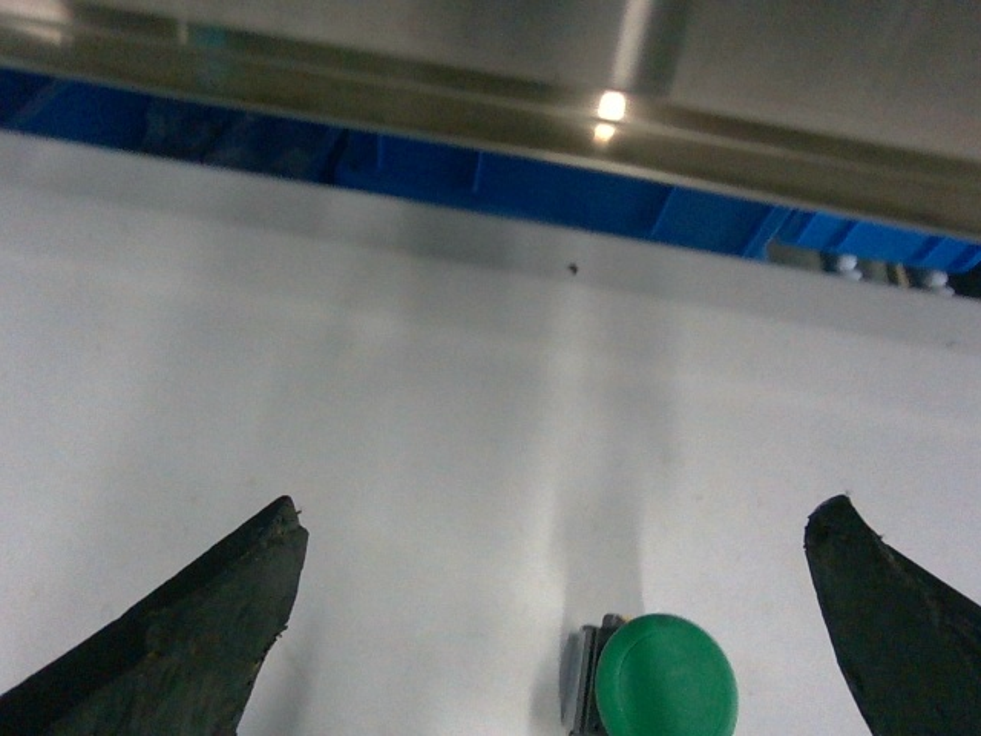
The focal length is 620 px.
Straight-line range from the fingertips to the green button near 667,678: 88 millimeters.
